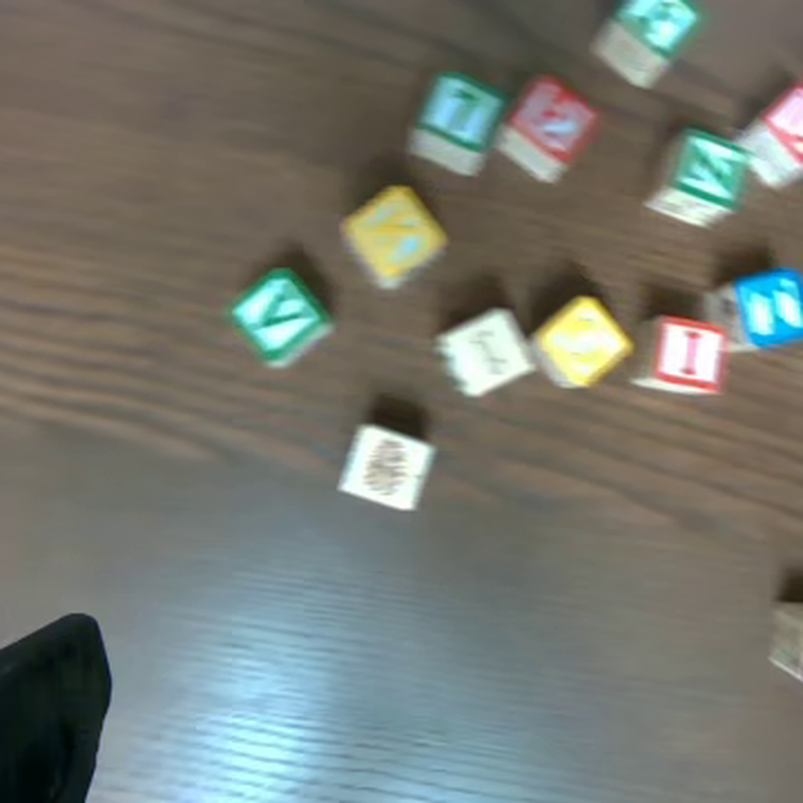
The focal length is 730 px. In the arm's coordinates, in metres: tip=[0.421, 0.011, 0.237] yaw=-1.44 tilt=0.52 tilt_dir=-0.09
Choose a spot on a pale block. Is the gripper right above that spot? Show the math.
Pale block: at (389, 458)
Spot straight below the gripper: (385, 505)
Offset right in the image ~ 0.002 m
Offset up in the image ~ 0.020 m
Image right, in the arm's axes = (cos(yaw), sin(yaw)) = (cos(-1.44), sin(-1.44)) = (0.130, -0.991)
Image up, in the arm's axes = (-sin(yaw), cos(yaw)) = (0.991, 0.130)
Move = offset right * image right + offset up * image up = 0.002 * (0.130, -0.991) + 0.020 * (0.991, 0.130) = (0.020, 0.001) m
Goal = tip + move = (0.421, 0.011) + (0.020, 0.001) = (0.441, 0.012) m
Distance to move = sqrt(0.020**2 + 0.001**2) = 0.02002 m
Lined up (within 0.02 m)? 0.02002 >= 0.02, so no
